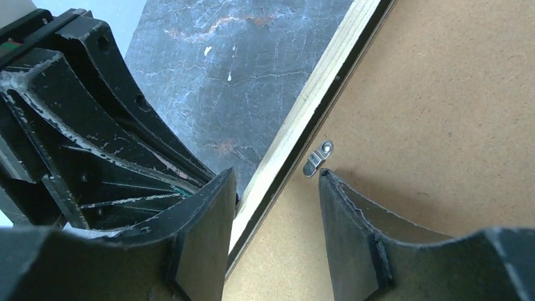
Q1. If the hand keeps moving straight where it points, how far until the fingertips are level with the metal clip near x=319, y=155?
Options: 0.016 metres | 0.035 metres
A1. 0.016 metres

Q2. Please report the left/right offset of the metal clip near x=319, y=155 from the gripper.
Options: left by 0.023 metres | right by 0.023 metres
A2. right by 0.023 metres

